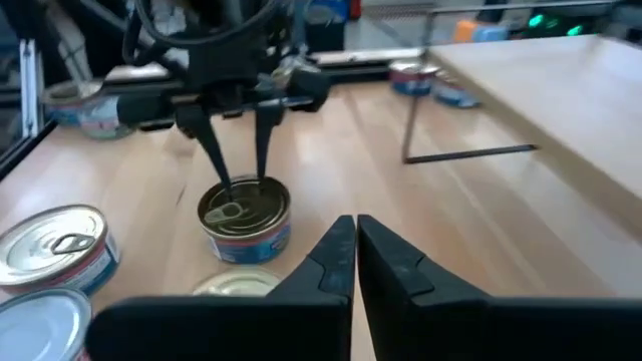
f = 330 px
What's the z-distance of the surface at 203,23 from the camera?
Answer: 24.8 centimetres
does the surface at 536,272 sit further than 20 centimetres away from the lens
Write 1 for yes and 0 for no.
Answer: 1
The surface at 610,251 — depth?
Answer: 30.5 centimetres
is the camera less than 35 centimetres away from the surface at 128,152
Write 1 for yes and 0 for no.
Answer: 0
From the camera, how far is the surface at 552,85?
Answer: 26.6 centimetres
